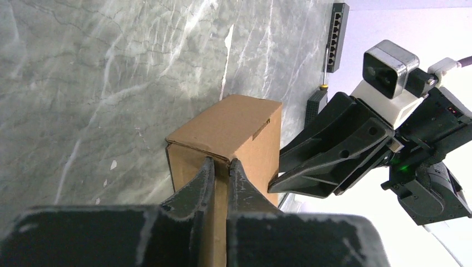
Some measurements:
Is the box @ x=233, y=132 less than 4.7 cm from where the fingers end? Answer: yes
